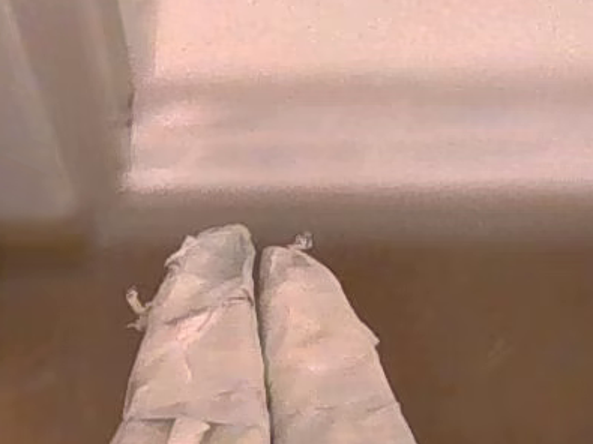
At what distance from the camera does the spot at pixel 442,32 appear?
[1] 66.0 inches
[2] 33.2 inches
2
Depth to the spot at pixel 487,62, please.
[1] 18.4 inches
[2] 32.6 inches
2
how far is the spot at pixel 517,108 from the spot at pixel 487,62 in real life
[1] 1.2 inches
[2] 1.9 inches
2
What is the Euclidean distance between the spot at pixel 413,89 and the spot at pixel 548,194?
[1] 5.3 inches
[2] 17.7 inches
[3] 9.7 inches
1
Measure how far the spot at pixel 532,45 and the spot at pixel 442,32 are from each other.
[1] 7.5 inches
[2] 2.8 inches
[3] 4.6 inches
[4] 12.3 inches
2
